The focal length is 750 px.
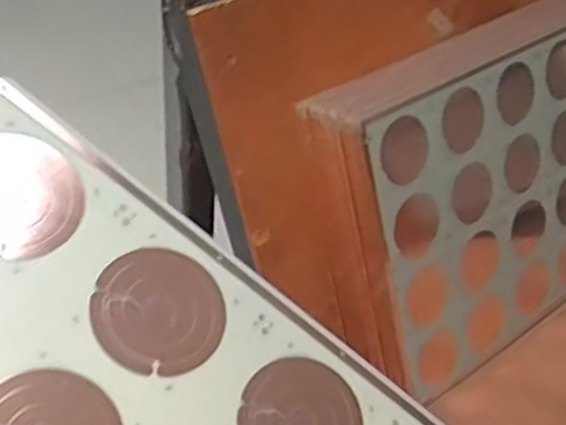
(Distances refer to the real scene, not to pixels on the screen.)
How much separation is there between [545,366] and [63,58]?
84.72 inches

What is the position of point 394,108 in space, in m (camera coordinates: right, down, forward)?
(0.103, -0.096, 0.709)

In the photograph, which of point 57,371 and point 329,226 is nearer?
point 57,371

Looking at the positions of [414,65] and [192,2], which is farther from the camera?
[414,65]

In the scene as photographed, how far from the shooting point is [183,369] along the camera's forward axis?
0.35 m

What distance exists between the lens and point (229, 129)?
0.69 meters

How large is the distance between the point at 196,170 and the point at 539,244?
1.435ft

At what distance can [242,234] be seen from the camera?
0.72 meters

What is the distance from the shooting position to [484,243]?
2.704ft

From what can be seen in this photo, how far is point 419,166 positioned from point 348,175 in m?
0.07

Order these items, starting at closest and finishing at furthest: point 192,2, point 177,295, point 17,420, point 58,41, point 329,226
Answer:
point 17,420, point 177,295, point 192,2, point 329,226, point 58,41

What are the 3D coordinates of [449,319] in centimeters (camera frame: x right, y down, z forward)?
(17.7, 11.3, 78.6)

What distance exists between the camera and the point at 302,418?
0.36m

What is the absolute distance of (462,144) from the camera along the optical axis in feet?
2.52

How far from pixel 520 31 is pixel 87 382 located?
0.67 metres

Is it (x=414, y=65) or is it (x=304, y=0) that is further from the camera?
(x=414, y=65)

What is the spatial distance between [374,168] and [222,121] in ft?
0.47

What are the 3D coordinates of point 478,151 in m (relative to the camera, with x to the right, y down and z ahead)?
(0.203, -0.063, 0.786)

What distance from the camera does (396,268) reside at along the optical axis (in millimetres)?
742

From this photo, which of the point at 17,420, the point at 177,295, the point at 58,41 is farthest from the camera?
the point at 58,41

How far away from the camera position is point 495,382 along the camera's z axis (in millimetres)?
835

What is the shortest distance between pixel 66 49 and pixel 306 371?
2.44 m

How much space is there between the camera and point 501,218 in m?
0.84
